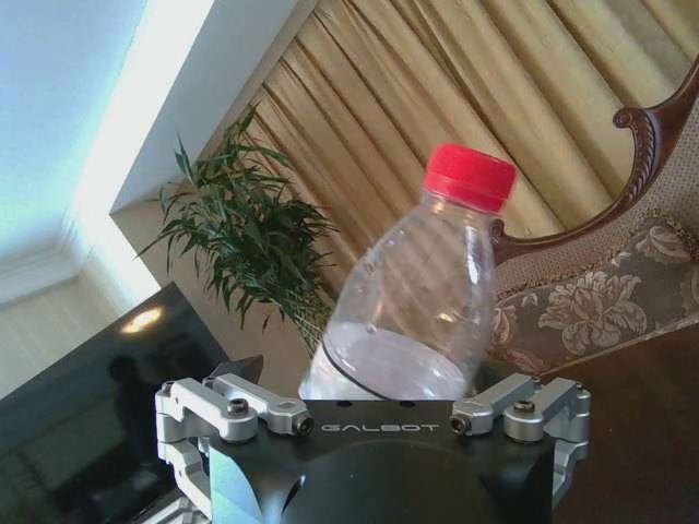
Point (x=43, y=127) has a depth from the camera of 199.1cm.
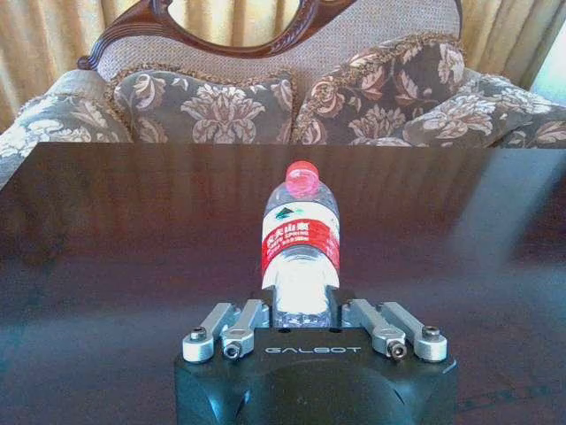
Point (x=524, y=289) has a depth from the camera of 31.6cm.
